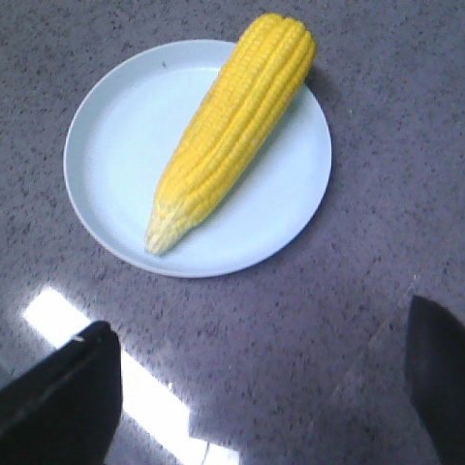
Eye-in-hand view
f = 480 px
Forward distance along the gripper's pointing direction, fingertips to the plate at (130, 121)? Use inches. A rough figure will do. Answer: 10 inches
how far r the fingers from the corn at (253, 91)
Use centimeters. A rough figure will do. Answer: 22 centimeters
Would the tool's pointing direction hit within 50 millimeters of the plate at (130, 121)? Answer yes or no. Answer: no
